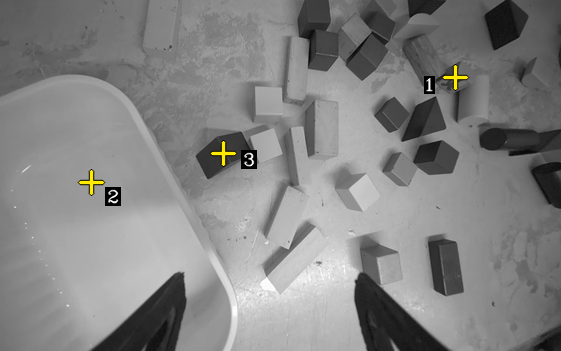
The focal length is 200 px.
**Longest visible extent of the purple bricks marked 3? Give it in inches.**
2.2 inches.

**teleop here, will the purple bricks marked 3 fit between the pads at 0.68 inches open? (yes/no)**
No.

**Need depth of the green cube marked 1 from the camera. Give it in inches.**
10.3 inches.

